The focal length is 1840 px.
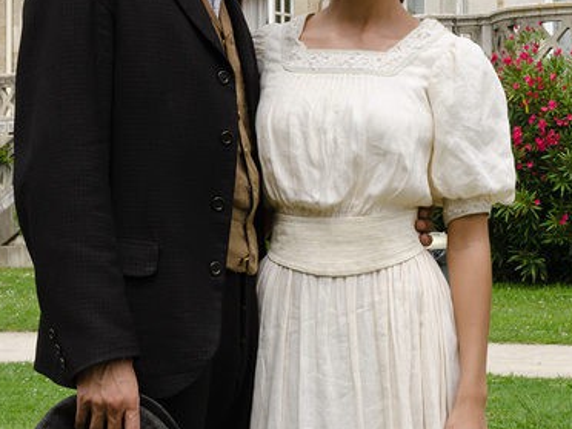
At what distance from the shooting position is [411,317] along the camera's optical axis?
414 cm

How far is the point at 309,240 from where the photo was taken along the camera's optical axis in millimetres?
4212

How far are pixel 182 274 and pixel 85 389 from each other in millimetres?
328

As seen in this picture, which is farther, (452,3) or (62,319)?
(452,3)

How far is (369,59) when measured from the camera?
425 cm

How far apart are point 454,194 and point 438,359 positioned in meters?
0.38

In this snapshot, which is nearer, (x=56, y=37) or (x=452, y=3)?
(x=56, y=37)

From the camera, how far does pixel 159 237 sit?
13.0ft

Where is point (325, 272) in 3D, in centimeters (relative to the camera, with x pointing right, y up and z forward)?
(9, -13, 418)

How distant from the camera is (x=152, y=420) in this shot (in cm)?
384

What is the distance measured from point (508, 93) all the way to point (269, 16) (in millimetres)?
9524

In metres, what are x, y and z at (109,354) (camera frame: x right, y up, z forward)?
(-0.36, -0.29, 3.81)

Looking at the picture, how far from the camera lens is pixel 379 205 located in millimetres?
4194

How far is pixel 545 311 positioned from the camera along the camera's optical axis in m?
14.9

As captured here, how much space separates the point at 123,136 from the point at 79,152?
13 cm

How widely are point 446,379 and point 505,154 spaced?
0.54 meters

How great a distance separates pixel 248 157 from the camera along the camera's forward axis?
417 centimetres

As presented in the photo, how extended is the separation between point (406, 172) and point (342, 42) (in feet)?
1.21

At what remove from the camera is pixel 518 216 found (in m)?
16.8

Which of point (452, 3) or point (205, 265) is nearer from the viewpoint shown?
point (205, 265)

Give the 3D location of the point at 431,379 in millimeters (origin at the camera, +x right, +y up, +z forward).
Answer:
(324, -367, 4114)
